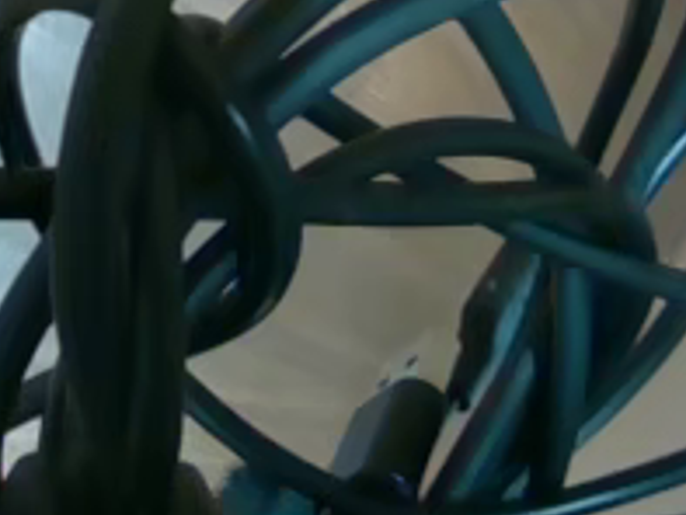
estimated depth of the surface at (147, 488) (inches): 3.4
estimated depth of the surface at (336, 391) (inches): 22.1
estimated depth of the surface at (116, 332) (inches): 3.4
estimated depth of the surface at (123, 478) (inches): 3.4
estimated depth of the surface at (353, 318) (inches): 21.0
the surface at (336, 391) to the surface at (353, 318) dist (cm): 4.7
